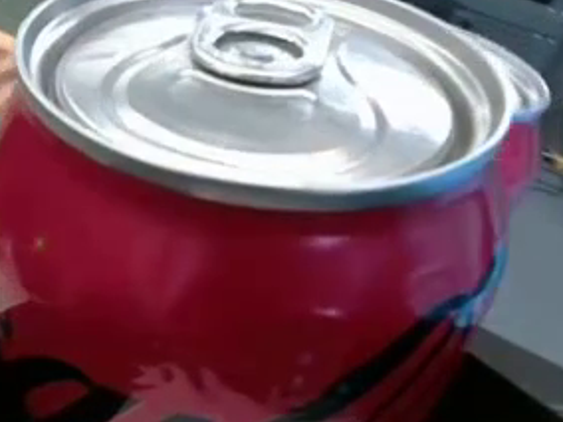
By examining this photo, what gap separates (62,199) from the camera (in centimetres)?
6.7

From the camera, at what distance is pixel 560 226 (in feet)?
8.402

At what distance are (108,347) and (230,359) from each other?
13mm

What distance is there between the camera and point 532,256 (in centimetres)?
233.5

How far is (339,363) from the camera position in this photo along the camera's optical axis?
2.79 inches

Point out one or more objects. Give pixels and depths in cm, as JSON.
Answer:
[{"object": "red can", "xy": [250, 272], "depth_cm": 6.6}]

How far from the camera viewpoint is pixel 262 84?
0.080 metres

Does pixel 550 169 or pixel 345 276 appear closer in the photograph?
pixel 345 276

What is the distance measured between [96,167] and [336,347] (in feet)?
0.104

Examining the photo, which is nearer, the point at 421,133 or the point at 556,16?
the point at 421,133

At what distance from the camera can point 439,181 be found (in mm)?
72

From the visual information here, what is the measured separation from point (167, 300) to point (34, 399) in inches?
1.07

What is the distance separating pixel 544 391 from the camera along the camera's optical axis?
3.23 inches

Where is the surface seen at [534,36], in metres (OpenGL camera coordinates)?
(1.059, 0.746, -3.036)

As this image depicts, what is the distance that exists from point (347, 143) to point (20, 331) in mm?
44

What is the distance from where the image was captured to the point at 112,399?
71 millimetres

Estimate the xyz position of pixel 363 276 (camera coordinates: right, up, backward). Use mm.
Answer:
(8, -7, -69)
